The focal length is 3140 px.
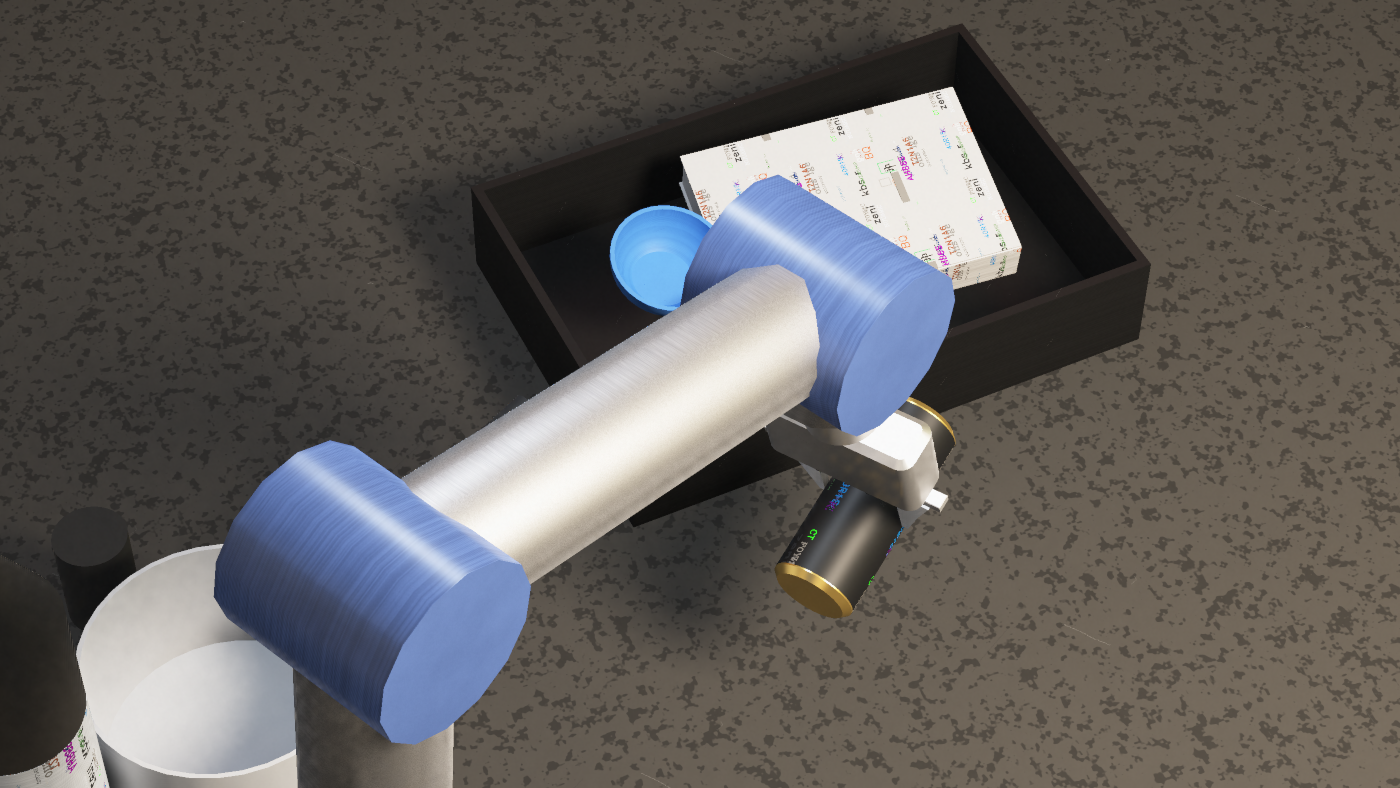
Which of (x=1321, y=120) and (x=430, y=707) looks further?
(x=1321, y=120)

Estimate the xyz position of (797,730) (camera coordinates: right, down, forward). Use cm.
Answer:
(6.0, 20.7, 193.0)

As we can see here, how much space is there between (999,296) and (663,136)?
257 millimetres

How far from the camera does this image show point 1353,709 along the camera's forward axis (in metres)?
1.942

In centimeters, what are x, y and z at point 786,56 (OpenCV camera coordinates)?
(6.4, -25.0, 232.3)

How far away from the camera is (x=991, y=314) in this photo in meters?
2.055

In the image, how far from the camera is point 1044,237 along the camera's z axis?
2.200 meters

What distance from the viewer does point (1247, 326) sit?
2.150m

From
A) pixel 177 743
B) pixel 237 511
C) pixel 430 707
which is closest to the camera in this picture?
pixel 430 707

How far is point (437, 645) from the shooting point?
1.417m

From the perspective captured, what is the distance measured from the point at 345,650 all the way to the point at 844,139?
33.07 inches

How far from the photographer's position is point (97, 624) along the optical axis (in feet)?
6.139

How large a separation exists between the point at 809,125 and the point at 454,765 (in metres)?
0.529

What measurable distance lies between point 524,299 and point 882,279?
521 mm

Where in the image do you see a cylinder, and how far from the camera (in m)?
(91, 558), 1.926 m

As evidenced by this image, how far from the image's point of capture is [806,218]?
1.648 meters

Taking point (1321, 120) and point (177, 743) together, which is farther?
point (1321, 120)

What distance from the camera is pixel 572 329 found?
2.142 m
